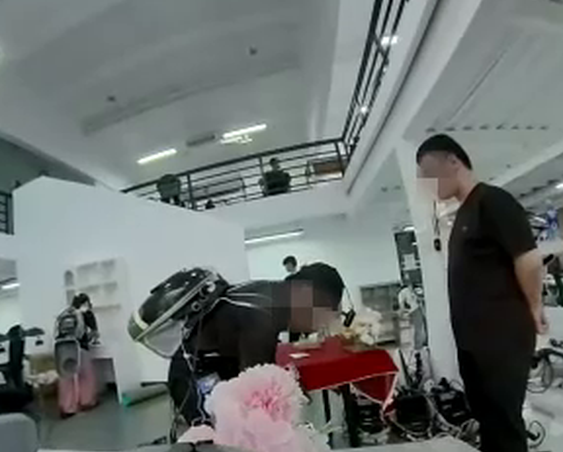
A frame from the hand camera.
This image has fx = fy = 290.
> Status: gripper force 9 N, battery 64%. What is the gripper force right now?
9 N
> In the actual world, the spot at pixel x=434, y=316 is how far from the flowers near x=257, y=411?
2.85 meters
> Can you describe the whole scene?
This is a large indoor workspace with white walls and an upper level. A person wearing bulky gear on their back bends forward in the middle, while another person in dark clothes stands watching on the right. More people can be seen in the background and on the upper level.
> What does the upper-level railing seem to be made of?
It seems to be made of dark-painted metal.
> The spot at pixel x=434, y=316 and the flowers near x=257, y=411: which one is nearer to the camera?
The flowers near x=257, y=411
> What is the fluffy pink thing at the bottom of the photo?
It looks like a bunch of pink flowers.
> Give me the depth of the spot at pixel x=79, y=437.
1.83 meters
